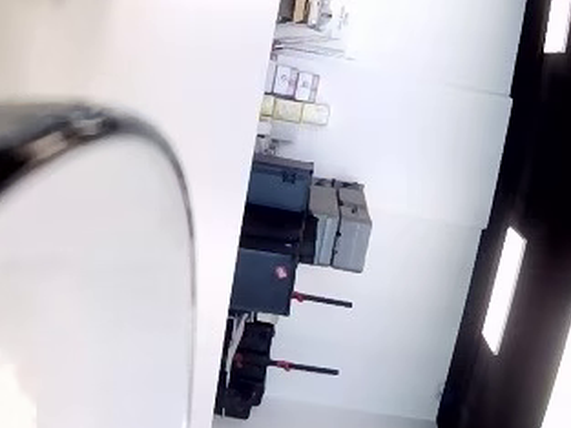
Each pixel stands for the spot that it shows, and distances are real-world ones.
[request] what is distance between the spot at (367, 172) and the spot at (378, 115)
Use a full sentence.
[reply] A string stretched from the spot at (367, 172) to the spot at (378, 115) would measure 0.33 metres.
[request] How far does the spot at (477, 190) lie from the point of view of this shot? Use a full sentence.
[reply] The distance from the camera to the spot at (477, 190) is 4.28 metres.
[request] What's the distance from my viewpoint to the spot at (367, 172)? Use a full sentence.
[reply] Seen from the camera, the spot at (367, 172) lies at a depth of 4.31 metres.
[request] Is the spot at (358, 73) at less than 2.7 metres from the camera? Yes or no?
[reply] no
